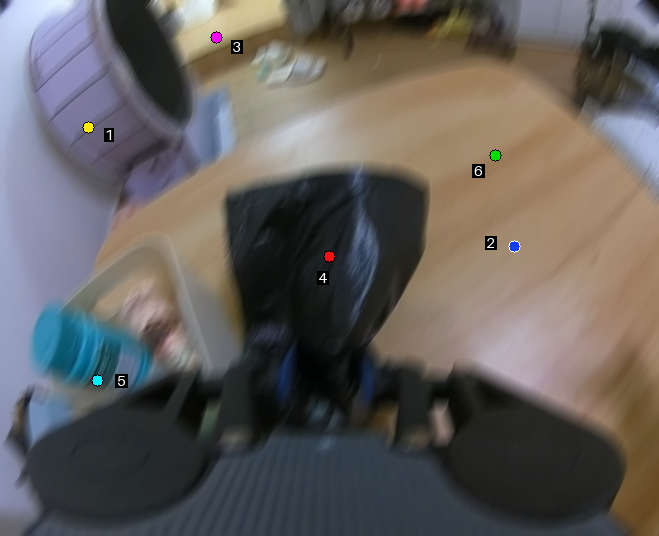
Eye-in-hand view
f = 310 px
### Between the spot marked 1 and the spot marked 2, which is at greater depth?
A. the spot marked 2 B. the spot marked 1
B.

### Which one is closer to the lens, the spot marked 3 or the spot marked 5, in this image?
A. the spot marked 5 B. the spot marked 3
A.

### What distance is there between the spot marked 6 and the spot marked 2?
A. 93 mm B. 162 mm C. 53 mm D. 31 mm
A.

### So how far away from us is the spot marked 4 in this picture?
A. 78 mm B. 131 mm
B.

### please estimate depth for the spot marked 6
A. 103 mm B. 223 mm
B.

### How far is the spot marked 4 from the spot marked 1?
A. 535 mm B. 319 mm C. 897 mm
C.

